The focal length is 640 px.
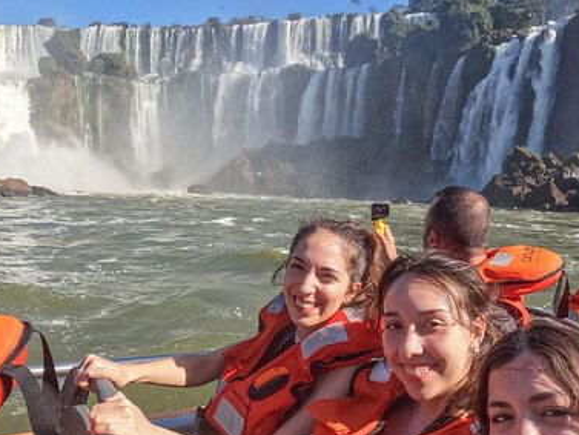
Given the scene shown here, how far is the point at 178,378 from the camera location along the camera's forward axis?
2673 millimetres

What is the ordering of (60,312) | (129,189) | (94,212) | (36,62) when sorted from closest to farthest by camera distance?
(60,312) → (94,212) → (129,189) → (36,62)

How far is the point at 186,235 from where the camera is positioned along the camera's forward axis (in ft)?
51.2

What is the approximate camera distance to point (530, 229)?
19.4 metres

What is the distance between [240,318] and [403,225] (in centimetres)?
1377

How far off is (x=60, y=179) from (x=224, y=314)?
38.1 m

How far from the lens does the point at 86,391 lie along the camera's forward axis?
1914 millimetres

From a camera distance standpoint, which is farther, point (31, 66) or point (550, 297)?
point (31, 66)

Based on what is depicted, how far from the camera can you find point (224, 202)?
104 ft

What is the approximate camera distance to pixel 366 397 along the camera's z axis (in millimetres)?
1846

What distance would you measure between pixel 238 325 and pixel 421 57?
41847mm

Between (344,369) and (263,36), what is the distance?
172ft

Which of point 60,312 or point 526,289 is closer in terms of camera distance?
point 526,289

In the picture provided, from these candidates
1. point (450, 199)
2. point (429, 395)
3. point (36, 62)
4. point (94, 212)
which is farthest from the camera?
point (36, 62)

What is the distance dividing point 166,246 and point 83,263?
2690 millimetres

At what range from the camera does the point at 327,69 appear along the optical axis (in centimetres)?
4564

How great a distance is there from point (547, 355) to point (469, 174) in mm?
37670

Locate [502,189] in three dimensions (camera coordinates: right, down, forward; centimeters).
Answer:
(984, -125, 2910)

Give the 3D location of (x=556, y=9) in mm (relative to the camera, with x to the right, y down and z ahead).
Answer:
(32961, -25431, 79079)

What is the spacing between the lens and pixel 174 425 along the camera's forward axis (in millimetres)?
2818

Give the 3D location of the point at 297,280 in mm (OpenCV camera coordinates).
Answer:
(28, 225, 2242)

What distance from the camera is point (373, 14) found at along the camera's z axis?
176 feet

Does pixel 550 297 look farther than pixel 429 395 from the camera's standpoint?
Yes
